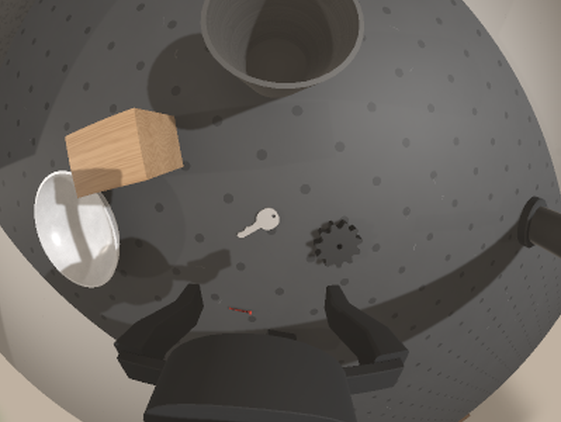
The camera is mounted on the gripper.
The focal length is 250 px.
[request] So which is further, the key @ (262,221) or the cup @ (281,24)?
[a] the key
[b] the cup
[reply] a
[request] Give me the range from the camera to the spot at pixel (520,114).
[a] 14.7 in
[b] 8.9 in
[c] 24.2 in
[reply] b
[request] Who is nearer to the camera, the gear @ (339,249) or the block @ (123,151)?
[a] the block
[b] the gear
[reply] a
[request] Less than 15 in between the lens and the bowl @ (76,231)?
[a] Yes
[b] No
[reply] a
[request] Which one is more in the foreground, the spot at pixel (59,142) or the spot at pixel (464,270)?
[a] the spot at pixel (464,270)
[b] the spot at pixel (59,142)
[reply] b
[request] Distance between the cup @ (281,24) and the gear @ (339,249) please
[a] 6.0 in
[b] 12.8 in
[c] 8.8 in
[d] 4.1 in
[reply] c
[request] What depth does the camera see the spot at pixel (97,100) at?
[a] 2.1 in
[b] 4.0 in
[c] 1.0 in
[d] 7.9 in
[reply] d
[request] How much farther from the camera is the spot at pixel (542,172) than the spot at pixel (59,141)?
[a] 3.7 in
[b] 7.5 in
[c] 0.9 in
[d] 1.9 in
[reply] d
